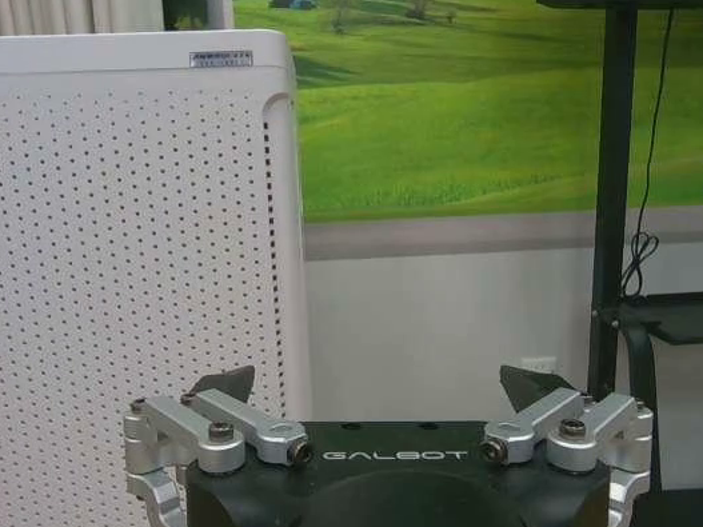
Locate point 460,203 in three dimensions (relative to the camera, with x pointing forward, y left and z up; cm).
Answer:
(116.7, -24.3, 13.3)

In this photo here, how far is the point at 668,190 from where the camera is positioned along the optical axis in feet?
3.86

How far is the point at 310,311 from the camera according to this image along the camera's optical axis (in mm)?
1204

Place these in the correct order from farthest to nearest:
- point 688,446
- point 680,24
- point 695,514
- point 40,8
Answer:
1. point 688,446
2. point 695,514
3. point 680,24
4. point 40,8

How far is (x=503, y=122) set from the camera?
1.13m

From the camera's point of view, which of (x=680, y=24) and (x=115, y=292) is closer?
(x=115, y=292)

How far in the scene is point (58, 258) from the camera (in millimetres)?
627

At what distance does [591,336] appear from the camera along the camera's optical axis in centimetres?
111.6

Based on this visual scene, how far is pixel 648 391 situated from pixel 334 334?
64.5cm

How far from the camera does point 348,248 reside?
1180 mm

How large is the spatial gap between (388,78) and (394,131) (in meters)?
0.11

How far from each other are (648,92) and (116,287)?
113.1 centimetres

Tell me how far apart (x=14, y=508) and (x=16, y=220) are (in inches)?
15.12

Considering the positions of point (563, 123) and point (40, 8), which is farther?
point (563, 123)

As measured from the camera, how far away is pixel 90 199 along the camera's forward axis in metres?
0.61

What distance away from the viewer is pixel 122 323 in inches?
25.44

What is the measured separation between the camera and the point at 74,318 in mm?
642

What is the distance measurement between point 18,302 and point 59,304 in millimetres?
50

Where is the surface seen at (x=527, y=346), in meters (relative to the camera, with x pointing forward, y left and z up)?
(1.240, -0.416, -0.196)

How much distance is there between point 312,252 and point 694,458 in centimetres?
108.6

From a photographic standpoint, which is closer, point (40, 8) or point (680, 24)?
point (40, 8)

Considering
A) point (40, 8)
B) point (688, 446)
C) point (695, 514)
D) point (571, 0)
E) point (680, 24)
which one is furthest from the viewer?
point (688, 446)

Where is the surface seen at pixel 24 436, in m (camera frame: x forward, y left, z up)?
(0.670, 0.419, -0.222)
